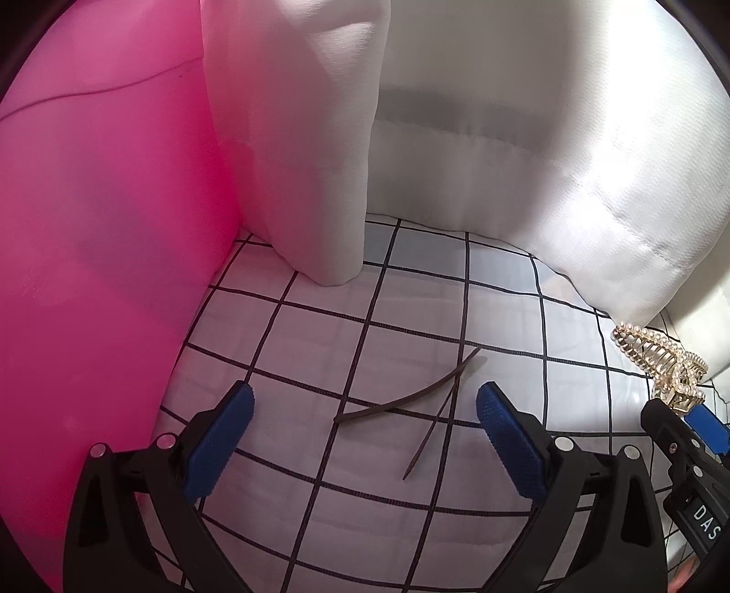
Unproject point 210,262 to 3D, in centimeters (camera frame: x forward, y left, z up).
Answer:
(14.4, 9.0, 2.6)

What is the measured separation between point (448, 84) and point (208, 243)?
0.155 m

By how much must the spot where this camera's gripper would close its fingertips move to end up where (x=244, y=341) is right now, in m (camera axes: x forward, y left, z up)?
(0.003, 0.061, 0.017)

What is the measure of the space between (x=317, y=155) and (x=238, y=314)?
0.093 m

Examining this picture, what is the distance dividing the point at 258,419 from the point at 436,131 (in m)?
0.171

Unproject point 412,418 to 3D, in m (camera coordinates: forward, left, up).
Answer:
(0.111, -0.020, -0.047)

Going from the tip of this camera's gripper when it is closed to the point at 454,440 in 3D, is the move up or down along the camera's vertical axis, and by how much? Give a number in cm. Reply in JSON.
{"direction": "down", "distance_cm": 2.2}

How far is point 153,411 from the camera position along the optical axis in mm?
101

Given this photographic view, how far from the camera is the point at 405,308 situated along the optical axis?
0.465 feet

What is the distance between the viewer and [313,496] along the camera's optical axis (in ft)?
0.306

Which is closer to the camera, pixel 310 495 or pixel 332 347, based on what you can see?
pixel 310 495

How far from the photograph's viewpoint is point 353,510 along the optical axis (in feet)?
0.295

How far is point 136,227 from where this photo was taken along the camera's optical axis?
0.258 ft

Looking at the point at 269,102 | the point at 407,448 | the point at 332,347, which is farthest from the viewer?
the point at 332,347

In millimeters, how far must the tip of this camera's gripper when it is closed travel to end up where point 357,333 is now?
23

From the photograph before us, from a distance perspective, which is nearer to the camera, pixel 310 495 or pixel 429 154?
pixel 310 495

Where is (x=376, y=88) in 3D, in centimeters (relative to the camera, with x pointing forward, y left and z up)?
(7.9, -0.4, 7.9)

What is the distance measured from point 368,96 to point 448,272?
0.104m

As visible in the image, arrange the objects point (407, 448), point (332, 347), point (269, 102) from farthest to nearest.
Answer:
point (332, 347) → point (407, 448) → point (269, 102)

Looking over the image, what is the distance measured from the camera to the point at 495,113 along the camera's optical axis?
108 millimetres

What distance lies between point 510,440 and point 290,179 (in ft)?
0.431

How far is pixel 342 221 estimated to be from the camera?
0.403 feet

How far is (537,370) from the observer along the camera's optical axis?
4.67 inches

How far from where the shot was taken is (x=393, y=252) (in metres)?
0.163

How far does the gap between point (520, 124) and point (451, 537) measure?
19.6 cm

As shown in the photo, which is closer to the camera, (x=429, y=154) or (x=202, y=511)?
(x=202, y=511)

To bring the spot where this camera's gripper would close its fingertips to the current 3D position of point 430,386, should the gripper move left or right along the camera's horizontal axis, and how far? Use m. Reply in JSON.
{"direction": "right", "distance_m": 0.029}
